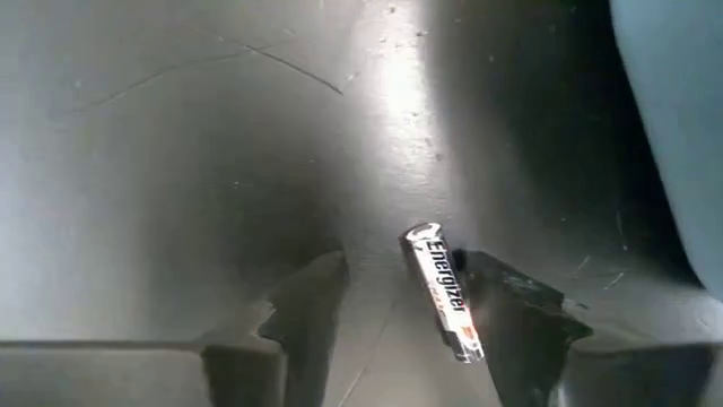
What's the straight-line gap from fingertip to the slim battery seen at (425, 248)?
The gap is 0.9cm.
